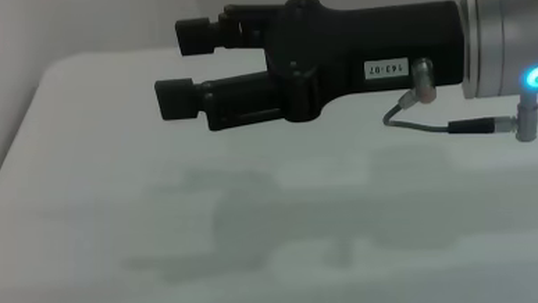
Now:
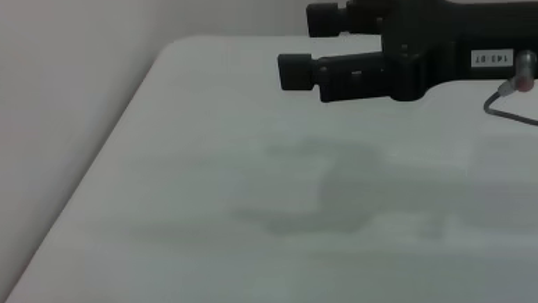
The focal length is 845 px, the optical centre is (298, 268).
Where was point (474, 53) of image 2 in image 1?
[367, 64]
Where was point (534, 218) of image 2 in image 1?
[442, 228]
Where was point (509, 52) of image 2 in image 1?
[403, 61]
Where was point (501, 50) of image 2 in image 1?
[394, 60]
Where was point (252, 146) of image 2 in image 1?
[139, 180]
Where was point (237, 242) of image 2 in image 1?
[134, 286]
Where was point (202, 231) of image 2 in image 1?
[94, 278]
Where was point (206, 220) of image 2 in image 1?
[98, 265]
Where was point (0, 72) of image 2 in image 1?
out of view
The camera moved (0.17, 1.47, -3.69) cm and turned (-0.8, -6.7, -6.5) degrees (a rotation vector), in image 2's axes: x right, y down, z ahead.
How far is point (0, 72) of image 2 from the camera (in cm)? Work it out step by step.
Match in image 1: out of view, so can't triangulate
Depth ≈ 57.0 cm
